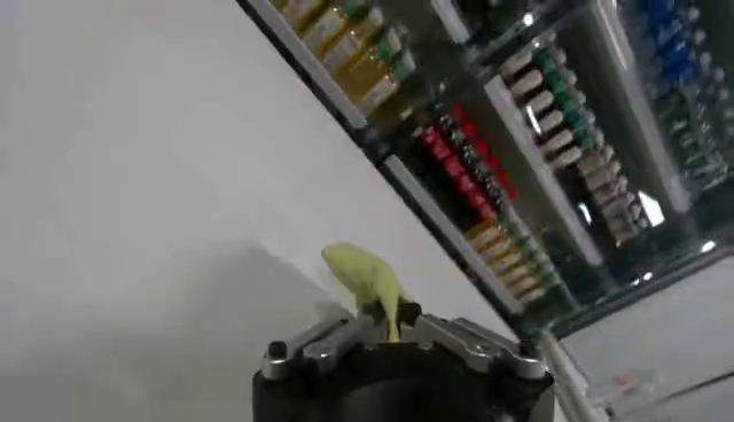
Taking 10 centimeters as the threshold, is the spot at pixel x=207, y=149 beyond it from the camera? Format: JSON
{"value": true}

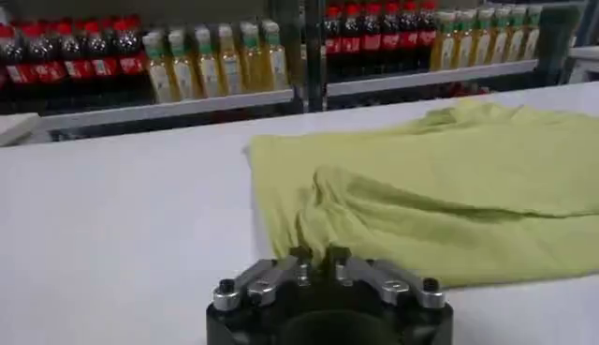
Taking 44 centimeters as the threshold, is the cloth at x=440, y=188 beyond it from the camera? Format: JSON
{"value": false}

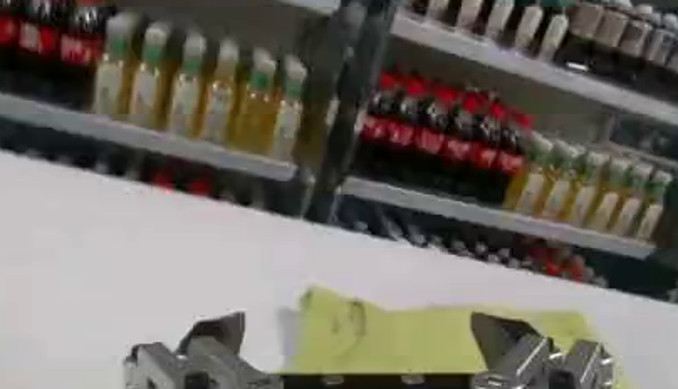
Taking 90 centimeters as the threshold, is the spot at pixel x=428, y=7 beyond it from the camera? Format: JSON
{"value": true}

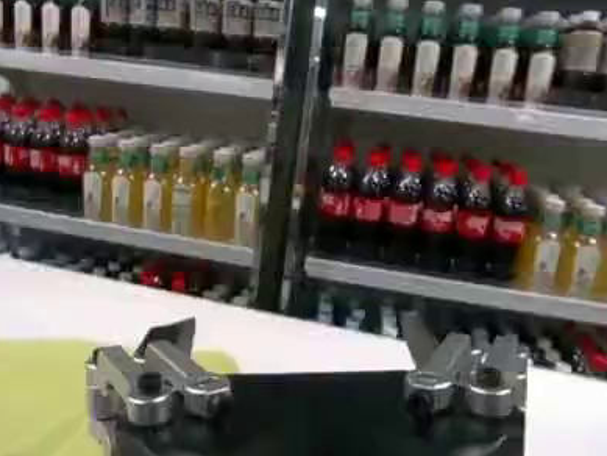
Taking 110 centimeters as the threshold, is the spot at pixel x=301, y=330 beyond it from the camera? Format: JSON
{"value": false}

